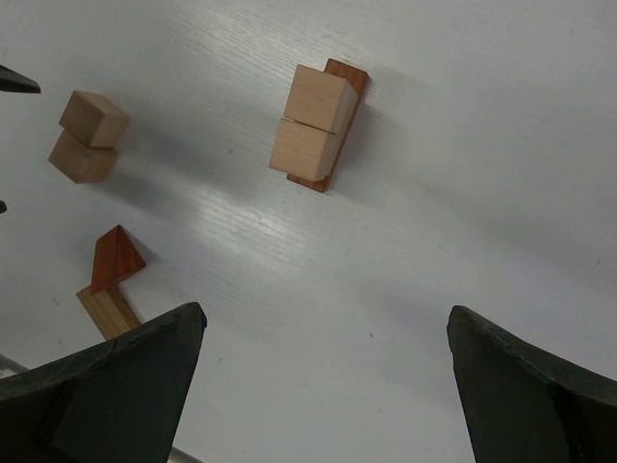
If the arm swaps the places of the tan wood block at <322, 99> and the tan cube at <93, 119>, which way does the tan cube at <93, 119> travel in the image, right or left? Right.
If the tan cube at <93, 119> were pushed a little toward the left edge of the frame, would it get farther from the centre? Yes.
